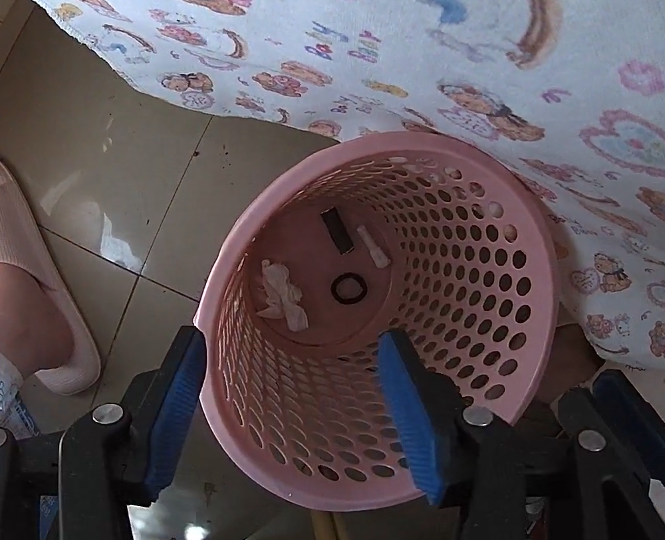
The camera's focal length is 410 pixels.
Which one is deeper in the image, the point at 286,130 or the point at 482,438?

the point at 286,130

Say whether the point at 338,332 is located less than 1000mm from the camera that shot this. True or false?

true

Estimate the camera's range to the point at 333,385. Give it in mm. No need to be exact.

388mm

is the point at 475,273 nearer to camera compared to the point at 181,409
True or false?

false

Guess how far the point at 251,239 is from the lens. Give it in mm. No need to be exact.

196mm

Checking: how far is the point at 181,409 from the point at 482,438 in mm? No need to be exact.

68mm

